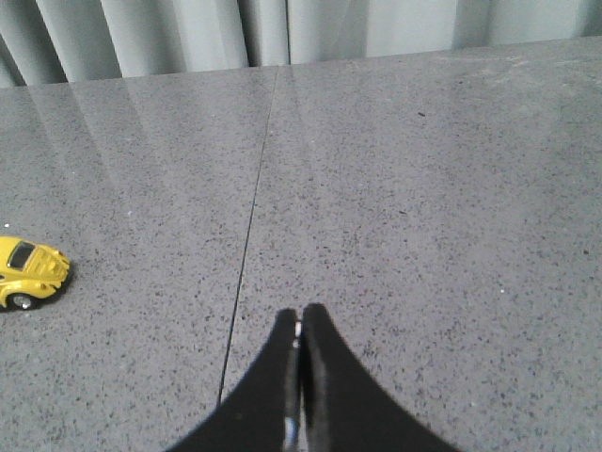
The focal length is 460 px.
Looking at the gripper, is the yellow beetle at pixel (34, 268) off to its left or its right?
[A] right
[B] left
B
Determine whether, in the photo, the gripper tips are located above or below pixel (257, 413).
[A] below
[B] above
B
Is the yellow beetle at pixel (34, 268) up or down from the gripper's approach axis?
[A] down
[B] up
A
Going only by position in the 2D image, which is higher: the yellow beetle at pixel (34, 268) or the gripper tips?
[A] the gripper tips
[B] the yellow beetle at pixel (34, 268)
B
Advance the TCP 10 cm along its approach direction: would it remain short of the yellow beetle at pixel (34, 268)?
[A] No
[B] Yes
B
